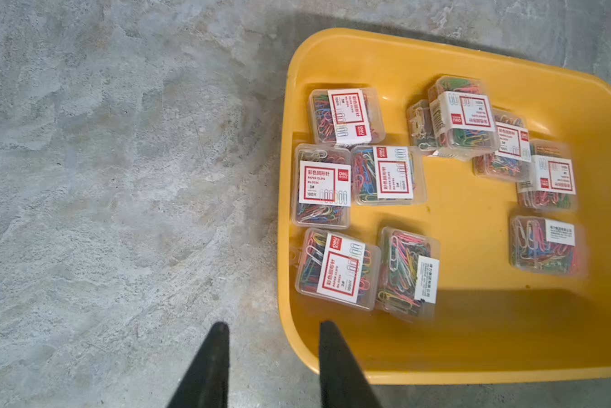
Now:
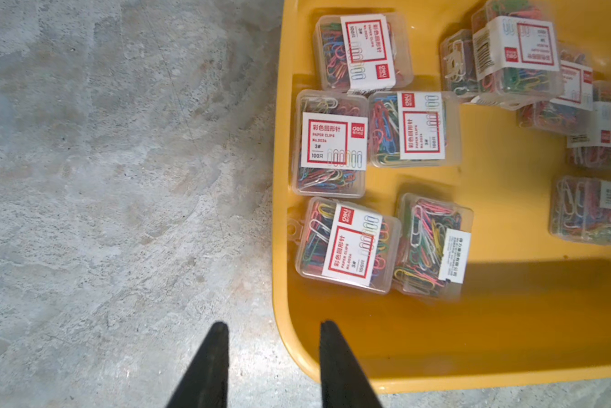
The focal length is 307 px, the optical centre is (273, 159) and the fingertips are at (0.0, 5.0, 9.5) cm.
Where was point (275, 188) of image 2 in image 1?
[279, 220]
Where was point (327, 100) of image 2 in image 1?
[319, 152]
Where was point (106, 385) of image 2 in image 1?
[132, 391]
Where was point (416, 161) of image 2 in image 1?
[390, 200]
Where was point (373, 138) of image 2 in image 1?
[355, 181]
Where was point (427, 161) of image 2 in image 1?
[399, 200]
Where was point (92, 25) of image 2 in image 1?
[141, 95]
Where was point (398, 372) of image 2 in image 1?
[380, 370]
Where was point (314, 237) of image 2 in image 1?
[310, 261]
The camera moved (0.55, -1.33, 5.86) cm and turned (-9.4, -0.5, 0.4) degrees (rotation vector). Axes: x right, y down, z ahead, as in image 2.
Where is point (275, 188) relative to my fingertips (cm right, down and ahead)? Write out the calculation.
Match in image 1: (279, 220)
Lens distortion: small, but non-square pixels can throw off triangulation
Depth ≈ 15.9 cm
Right of the camera = (x − centre x) × depth / focal length = (275 − 273) × 15.9 / 307 = 0.1 cm
Down from the camera = (y − centre y) × depth / focal length = (188 − 159) × 15.9 / 307 = 1.5 cm
Offset = (right, down, depth) − fingertips = (0.1, 1.5, 15.9) − (0.0, 5.0, 9.5) = (0.1, -3.5, 6.4) cm
If I closed now, would that point be between the fingertips? no
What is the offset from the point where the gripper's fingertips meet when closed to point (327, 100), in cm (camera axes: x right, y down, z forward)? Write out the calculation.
Match in image 1: (319, 152)
Lens distortion: small
Corrected for the turn = (319, 152) rotated by (9.4, 0.5, -0.4) degrees = (322, 101)
Parallax in x = 322 − 327 = -5 px, too small to triangulate
Depth ≈ 22.0 cm
Right of the camera ≈ 3.9 cm
Down from the camera ≈ -3.9 cm
Offset = (right, down, depth) − fingertips = (3.9, -3.9, 22.0) − (0.0, 5.0, 9.5) = (3.9, -8.9, 12.5) cm
If I closed now, would that point be between the fingertips? no
